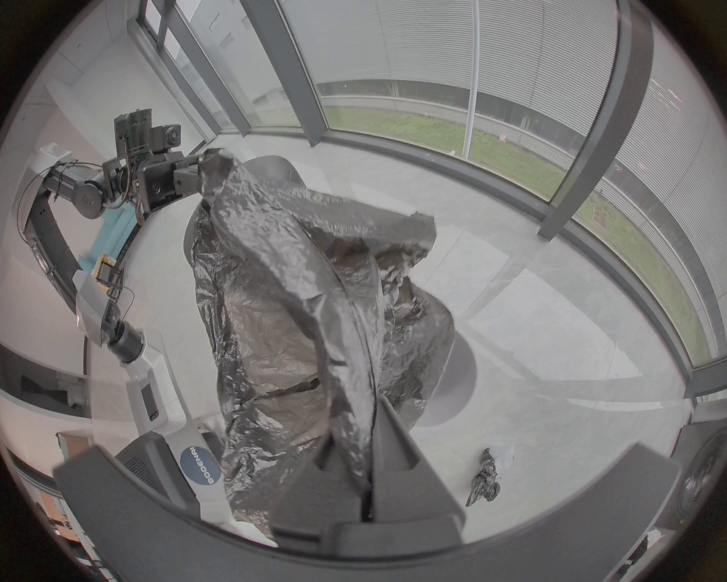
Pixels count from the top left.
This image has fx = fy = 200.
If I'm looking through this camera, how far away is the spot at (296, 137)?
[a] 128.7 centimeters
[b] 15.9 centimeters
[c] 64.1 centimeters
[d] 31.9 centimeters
[a]
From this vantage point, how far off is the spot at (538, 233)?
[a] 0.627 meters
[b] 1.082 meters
[a]
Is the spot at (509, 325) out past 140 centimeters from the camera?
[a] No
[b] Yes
[a]
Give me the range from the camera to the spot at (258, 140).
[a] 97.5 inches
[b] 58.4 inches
[b]
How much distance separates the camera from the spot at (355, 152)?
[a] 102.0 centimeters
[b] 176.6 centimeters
[a]
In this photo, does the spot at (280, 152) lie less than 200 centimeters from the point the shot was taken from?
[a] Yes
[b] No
[a]
